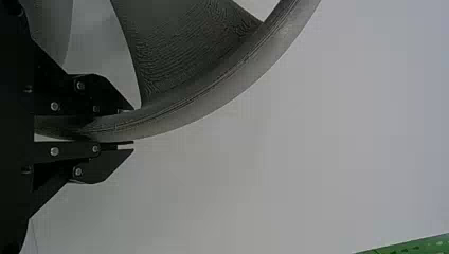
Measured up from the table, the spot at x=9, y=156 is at 164 millimetres.
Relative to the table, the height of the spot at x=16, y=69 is 162 millimetres.
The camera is 228 millimetres above the table.
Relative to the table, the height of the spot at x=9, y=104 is 165 millimetres.
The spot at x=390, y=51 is 0 millimetres above the table.
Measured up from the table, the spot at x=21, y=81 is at 161 millimetres.
